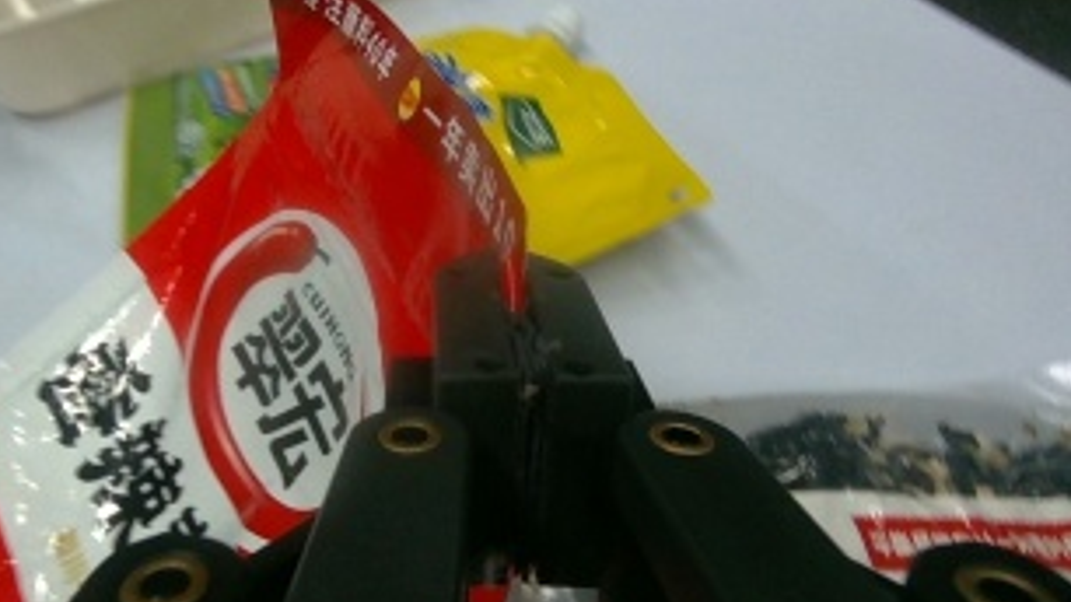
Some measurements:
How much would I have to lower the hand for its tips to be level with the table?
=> 0.124 meters
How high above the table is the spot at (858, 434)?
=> 0.032 meters
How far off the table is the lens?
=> 0.219 meters
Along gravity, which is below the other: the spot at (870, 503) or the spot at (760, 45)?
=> the spot at (760, 45)
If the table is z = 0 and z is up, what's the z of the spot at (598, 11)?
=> 0.000 meters
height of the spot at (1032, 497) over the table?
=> 0.025 meters
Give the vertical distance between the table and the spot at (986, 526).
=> 0.031 meters
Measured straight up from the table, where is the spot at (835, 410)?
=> 0.030 meters
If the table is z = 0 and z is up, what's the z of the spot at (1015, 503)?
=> 0.027 meters
